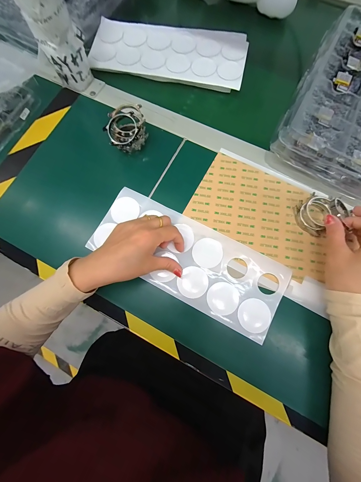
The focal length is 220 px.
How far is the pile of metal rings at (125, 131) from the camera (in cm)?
34.2
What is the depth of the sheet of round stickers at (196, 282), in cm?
30.9
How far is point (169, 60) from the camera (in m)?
0.392
